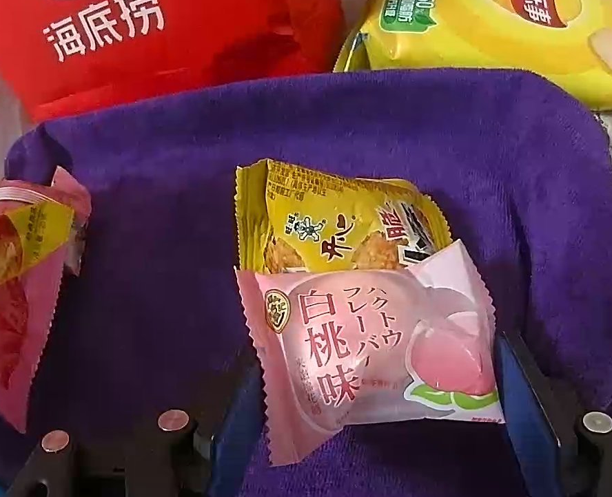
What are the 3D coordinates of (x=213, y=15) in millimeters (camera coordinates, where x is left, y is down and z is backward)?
(49, -109, -179)

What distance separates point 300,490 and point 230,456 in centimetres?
5.9

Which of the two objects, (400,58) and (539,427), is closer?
(539,427)

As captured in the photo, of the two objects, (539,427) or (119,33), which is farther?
(119,33)

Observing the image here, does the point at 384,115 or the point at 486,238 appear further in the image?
the point at 384,115

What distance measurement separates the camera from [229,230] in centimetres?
19.5

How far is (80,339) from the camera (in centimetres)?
18.5

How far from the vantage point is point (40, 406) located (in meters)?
0.169

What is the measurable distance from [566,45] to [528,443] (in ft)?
0.631

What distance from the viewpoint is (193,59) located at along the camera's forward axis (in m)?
0.202

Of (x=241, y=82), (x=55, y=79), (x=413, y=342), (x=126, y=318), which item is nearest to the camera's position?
(x=413, y=342)

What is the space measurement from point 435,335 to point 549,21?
185mm

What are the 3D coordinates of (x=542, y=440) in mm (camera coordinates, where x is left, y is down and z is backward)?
(-44, 39, -68)

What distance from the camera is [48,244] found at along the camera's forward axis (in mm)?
181

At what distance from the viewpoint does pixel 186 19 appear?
18.2 centimetres

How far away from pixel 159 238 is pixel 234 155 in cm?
5.8

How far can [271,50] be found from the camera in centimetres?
19.2

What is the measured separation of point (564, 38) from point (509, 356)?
0.579ft

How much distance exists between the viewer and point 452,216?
164 mm

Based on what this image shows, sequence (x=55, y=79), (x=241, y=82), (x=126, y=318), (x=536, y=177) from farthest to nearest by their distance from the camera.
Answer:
(x=55, y=79)
(x=241, y=82)
(x=126, y=318)
(x=536, y=177)

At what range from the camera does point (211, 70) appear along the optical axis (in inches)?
8.09

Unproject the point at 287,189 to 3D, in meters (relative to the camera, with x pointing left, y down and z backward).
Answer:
(0.005, -0.016, -0.117)

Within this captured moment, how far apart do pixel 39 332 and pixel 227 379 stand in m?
0.128
